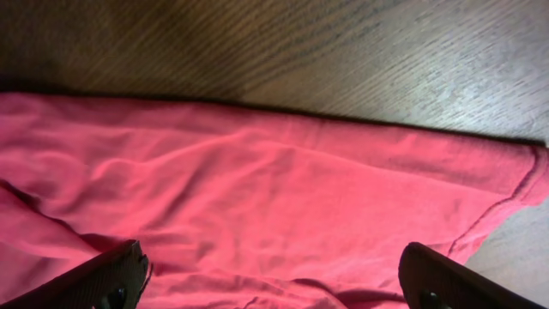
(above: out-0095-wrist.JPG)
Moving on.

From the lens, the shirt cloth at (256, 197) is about 192 millimetres away.
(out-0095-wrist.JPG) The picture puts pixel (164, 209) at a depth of 196 millimetres.
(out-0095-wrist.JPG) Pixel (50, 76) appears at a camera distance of 149 millimetres.
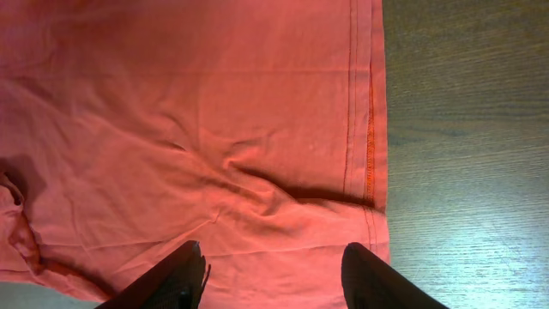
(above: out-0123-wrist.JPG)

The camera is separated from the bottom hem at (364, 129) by 266 millimetres.
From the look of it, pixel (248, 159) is 292 millimetres from the camera.
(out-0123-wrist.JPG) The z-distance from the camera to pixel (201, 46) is 289 millimetres.
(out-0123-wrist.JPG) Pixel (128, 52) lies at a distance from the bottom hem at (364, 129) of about 267 millimetres.
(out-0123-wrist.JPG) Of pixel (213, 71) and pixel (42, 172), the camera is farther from pixel (42, 172).
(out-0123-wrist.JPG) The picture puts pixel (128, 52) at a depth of 307 millimetres.
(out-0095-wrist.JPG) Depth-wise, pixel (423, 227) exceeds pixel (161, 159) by 33 millimetres.
